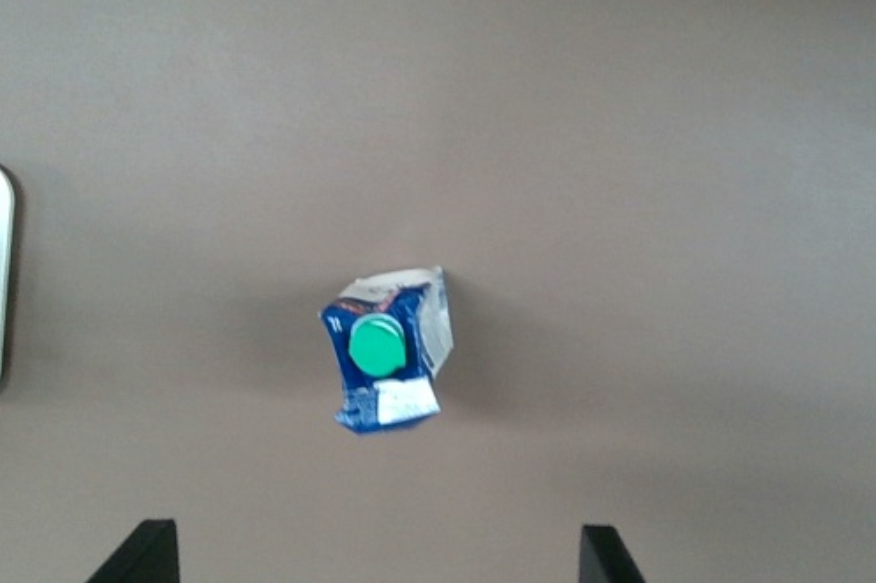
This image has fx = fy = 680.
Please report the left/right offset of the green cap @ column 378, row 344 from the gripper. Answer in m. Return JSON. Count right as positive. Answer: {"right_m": -0.018}
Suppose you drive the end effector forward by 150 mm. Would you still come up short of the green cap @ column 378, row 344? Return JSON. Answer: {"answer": true}
